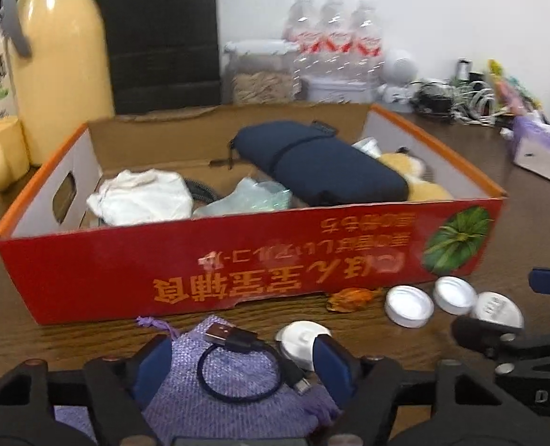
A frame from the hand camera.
From the lens, the point at <105, 211> is about 8.9 inches away.
Seen from the camera, the point at <368, 81> lies at a depth of 25.6 inches.
Of the two, the point at <13, 288> and the point at <102, 257>, the farther is the point at <13, 288>.
